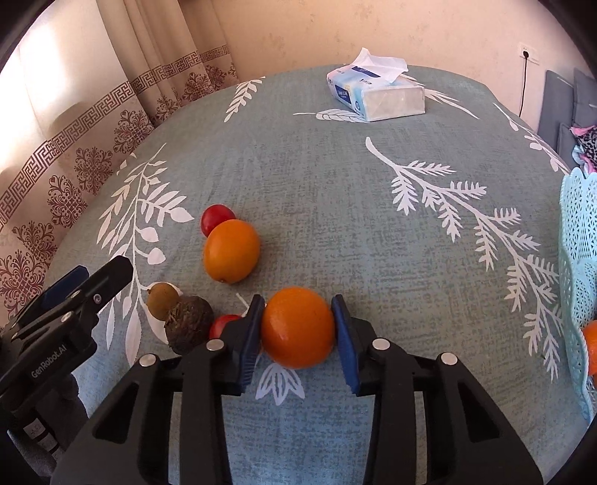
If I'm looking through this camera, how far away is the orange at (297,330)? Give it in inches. It's about 3.8 inches away.
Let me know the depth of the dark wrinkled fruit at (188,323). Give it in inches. Roughly 4.4 inches.
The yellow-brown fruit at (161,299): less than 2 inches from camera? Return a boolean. false
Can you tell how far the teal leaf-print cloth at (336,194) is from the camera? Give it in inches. Somewhere near 7.0 inches.
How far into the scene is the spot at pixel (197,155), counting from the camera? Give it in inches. 11.1 inches, roughly.
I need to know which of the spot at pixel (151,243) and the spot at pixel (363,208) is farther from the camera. Probably the spot at pixel (151,243).
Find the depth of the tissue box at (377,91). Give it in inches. That's 8.1 inches.
